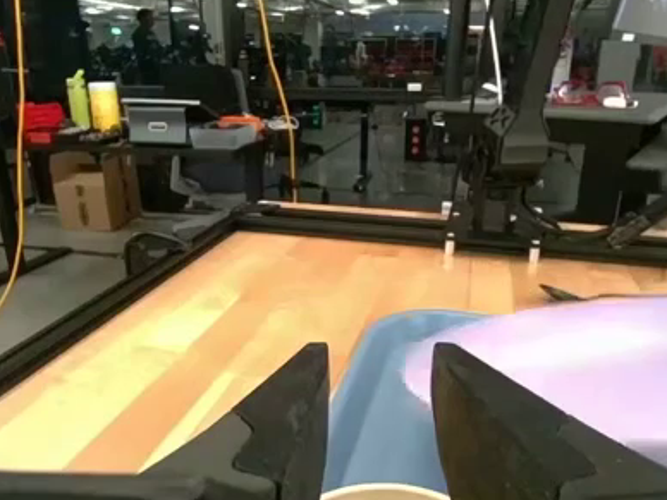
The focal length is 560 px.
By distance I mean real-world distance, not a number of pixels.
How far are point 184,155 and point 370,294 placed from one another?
1.490m

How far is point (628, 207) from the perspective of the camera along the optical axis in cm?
111.1

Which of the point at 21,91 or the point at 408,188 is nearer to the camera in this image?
the point at 21,91

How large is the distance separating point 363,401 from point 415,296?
219 millimetres

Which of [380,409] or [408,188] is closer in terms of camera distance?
[380,409]

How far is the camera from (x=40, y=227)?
145.15 inches

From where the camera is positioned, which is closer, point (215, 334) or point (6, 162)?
point (215, 334)

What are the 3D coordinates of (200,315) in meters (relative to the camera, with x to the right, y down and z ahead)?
(-0.137, 0.067, 0.568)

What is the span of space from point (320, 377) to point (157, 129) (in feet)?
6.615

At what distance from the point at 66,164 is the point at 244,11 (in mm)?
1481

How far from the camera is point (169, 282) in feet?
2.120

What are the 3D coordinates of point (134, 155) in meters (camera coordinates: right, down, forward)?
(-0.728, -0.345, 2.040)

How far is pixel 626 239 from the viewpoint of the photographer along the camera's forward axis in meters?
0.720

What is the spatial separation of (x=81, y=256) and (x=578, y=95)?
3.018 m

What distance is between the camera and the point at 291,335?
52.6 centimetres

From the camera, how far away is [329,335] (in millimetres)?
527

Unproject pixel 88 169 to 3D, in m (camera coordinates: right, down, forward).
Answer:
(-1.550, -0.509, 3.511)

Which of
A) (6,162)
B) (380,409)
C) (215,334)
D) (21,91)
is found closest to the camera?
(380,409)

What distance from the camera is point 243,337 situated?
521 millimetres

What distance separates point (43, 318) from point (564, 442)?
2934 mm

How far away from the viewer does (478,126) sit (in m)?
0.714

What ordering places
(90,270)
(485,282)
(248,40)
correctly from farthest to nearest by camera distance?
(248,40) > (90,270) > (485,282)

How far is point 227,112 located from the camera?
2336mm
